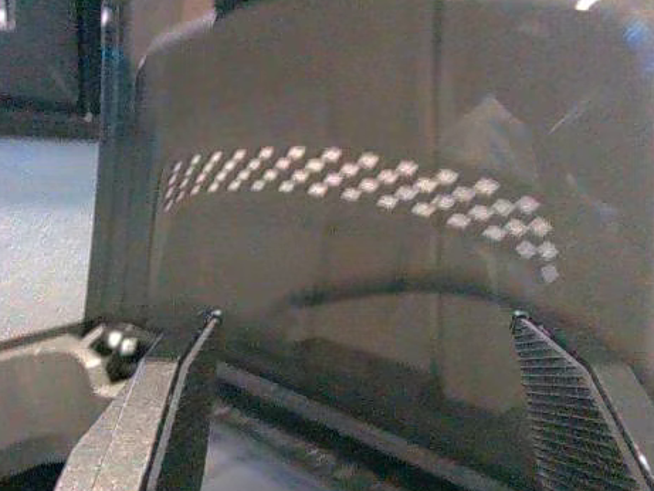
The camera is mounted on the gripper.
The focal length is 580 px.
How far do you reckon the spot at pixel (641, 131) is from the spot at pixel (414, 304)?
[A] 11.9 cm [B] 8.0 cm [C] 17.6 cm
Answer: [A]
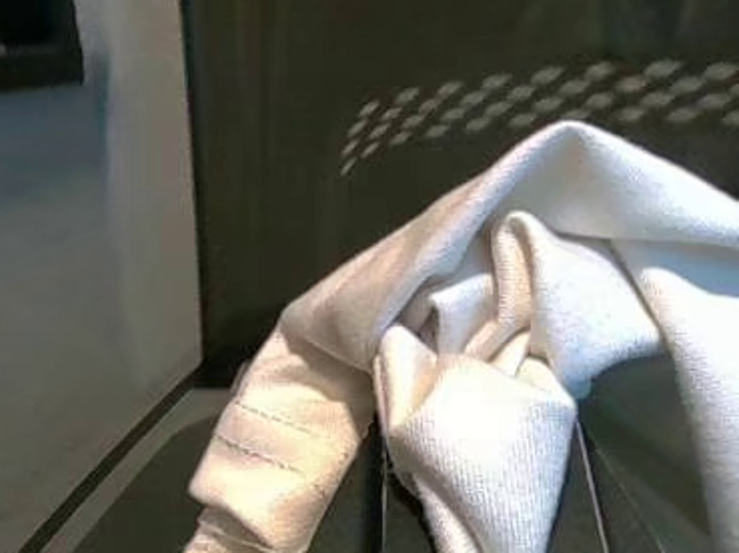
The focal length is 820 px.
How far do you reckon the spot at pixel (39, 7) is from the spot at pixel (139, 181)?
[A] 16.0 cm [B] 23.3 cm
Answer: [A]
